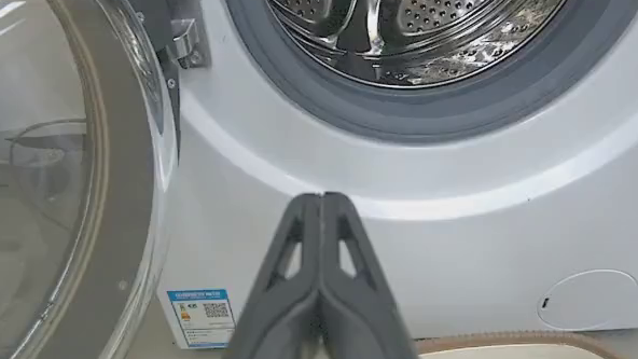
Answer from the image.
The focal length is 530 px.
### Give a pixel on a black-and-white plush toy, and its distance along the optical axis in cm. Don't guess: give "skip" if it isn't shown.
skip

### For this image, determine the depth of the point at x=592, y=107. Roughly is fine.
About 47 centimetres

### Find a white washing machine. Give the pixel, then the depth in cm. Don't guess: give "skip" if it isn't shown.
x=509, y=234, 54 centimetres

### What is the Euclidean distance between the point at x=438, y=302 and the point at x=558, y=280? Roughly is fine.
About 14 centimetres

